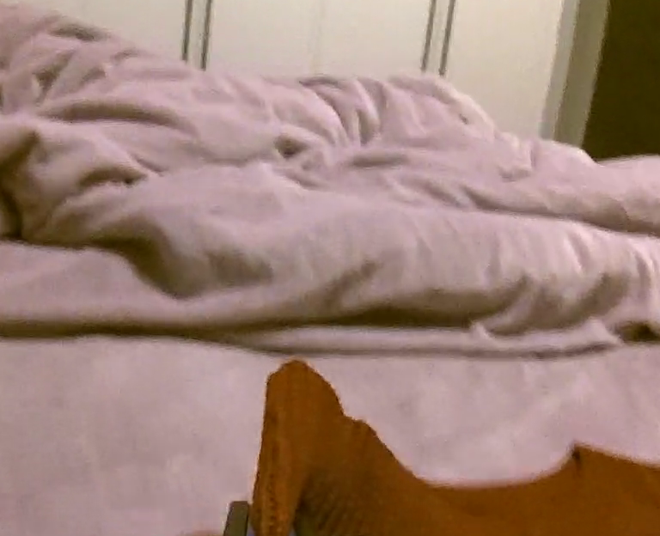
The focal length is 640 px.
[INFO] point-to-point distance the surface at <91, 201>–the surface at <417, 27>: 1.8 m
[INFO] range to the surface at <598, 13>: 3.8 m
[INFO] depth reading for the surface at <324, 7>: 2.1 m
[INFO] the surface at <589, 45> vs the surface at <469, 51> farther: the surface at <589, 45>
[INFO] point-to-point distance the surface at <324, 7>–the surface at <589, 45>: 2.6 m
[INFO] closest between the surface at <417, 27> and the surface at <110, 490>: the surface at <110, 490>
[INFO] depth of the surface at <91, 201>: 0.6 m
